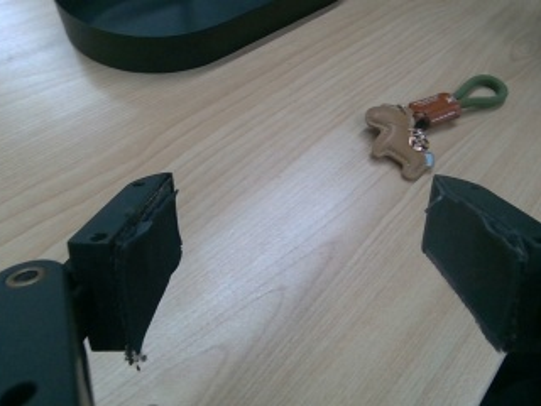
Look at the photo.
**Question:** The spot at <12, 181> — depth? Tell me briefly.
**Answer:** 8.3 in, roughly.

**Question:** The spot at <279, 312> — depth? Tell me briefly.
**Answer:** 7.1 in, roughly.

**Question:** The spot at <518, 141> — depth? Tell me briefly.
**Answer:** 10.5 in, roughly.

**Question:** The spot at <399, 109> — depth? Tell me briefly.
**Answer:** 9.9 in, roughly.

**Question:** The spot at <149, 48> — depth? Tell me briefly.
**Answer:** 10.1 in, roughly.

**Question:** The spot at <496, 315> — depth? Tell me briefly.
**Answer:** 3.0 in, roughly.

